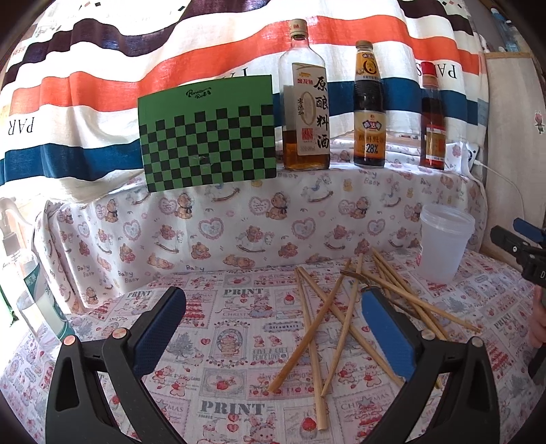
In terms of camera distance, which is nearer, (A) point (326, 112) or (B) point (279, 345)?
(B) point (279, 345)

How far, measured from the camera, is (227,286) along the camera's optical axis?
0.950 feet

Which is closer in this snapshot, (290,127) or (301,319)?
(301,319)

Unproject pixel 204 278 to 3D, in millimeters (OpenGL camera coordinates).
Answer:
(-105, -78, -308)

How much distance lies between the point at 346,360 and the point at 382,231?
23.9cm

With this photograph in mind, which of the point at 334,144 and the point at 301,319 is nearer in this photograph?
the point at 301,319

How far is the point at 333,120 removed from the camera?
1.082 feet

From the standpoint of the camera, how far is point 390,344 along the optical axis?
0.066 metres

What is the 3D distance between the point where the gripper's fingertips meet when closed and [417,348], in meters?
0.094

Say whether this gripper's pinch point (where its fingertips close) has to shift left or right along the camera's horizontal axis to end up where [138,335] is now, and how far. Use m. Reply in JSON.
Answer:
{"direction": "left", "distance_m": 0.051}

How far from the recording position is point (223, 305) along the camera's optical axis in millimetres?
252

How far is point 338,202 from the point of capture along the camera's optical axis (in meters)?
0.301

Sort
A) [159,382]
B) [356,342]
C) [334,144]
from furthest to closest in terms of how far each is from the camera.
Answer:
[334,144] > [356,342] > [159,382]

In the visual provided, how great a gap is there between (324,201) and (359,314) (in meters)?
0.164

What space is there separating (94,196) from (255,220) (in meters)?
0.283

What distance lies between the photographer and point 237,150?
0.776 ft

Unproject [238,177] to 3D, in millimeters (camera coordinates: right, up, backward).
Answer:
(-42, 62, -252)

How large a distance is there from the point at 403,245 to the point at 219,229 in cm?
33.2

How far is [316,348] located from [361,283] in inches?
5.31

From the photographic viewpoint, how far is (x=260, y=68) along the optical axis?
0.279 m

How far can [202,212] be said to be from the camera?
27.9 centimetres

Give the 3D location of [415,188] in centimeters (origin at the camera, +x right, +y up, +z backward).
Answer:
(25.5, 7.1, -30.3)

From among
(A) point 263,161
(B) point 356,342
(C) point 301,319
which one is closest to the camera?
(B) point 356,342

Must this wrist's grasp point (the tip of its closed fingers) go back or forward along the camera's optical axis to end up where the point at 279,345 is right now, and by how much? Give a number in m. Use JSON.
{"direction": "forward", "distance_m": 0.061}

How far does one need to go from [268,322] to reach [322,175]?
207 mm

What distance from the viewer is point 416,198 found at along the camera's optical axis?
1.028 ft

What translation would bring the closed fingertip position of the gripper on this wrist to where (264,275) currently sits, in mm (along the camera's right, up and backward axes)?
(-11, -36, -181)
